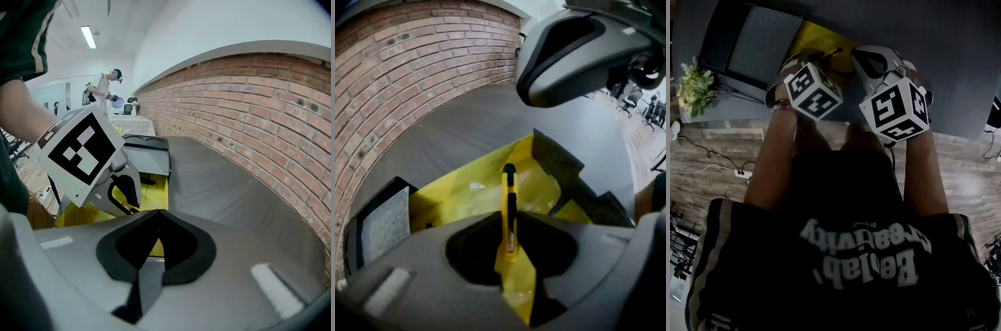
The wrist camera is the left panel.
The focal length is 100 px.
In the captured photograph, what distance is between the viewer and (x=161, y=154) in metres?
0.349

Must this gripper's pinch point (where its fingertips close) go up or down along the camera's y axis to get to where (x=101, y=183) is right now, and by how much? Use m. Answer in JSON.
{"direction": "up", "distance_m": 0.026}

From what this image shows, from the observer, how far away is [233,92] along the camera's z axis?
1.531 ft

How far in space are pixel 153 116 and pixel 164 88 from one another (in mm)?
568

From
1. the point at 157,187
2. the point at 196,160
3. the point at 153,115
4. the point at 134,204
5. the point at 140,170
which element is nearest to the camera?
the point at 134,204

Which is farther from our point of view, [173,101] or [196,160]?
[173,101]

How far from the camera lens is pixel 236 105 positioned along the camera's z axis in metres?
0.478

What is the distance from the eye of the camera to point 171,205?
0.252m

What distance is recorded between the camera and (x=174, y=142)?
692 mm

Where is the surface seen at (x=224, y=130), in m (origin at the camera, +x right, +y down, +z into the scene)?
(0.404, -0.237, 0.592)

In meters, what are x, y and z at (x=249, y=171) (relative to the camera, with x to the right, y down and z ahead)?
(0.488, 0.038, 0.473)

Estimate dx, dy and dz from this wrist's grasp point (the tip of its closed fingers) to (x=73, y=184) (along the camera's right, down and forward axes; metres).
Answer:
(-0.071, -0.032, -0.039)

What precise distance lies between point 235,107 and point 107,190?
0.752 metres

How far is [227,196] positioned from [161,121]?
140.2 centimetres

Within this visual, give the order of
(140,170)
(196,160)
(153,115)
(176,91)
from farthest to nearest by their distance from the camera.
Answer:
(153,115) > (176,91) > (196,160) > (140,170)

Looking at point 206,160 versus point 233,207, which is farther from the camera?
point 206,160

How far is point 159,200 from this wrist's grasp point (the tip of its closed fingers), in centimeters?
15.0

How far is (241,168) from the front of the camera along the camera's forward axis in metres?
0.496

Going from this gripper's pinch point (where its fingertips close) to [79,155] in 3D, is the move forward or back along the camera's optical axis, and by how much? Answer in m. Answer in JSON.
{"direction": "back", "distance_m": 0.039}

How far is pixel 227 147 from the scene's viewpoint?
0.595 metres

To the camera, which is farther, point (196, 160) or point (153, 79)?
point (153, 79)

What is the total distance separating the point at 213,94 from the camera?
599 millimetres

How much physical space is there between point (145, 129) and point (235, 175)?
1324mm

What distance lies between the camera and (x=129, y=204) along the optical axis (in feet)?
0.642

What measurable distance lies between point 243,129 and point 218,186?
40.8 cm

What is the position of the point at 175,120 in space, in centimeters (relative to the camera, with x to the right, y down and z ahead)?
(12.1, -53.0, 109.4)

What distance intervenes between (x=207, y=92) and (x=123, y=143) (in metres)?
0.852
